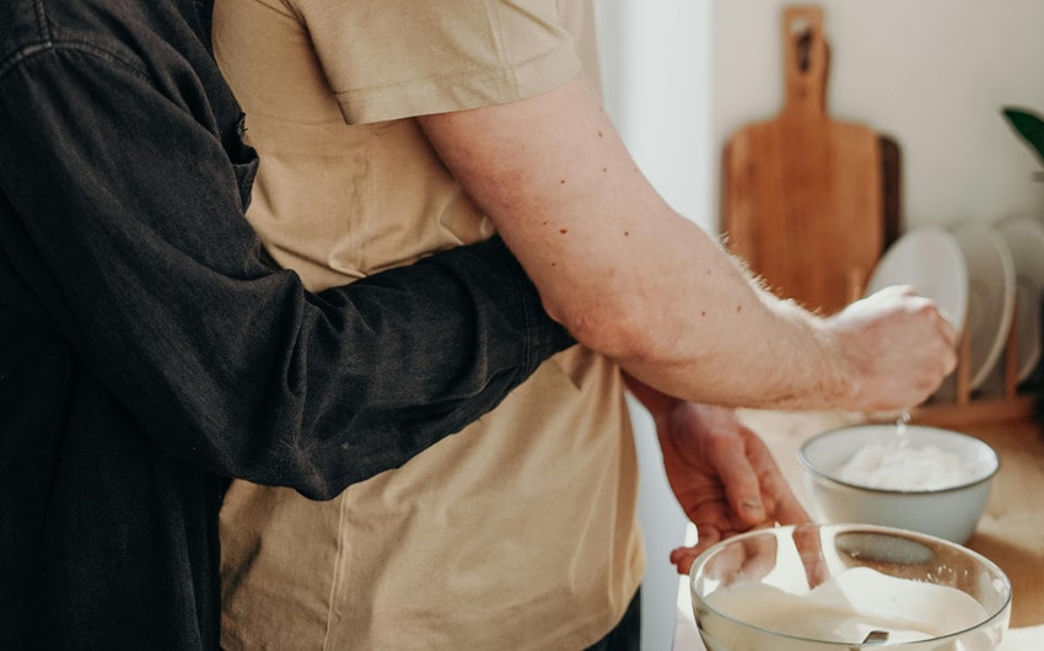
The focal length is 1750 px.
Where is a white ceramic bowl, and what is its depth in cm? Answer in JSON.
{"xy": [904, 493], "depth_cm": 130.8}
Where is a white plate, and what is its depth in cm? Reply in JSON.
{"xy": [986, 296], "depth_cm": 205.7}
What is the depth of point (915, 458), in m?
1.419
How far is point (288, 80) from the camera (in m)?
1.010
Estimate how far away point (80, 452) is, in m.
0.995
